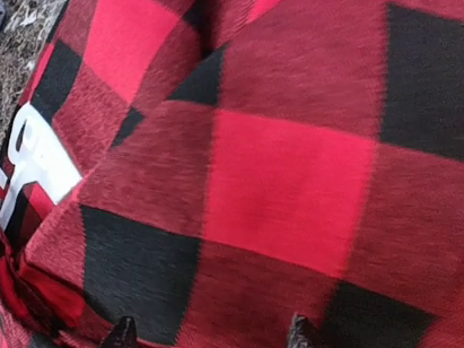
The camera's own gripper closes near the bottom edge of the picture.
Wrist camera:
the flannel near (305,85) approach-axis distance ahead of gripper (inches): 1.0
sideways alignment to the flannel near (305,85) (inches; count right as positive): 0.9
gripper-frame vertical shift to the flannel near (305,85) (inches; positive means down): -2.3
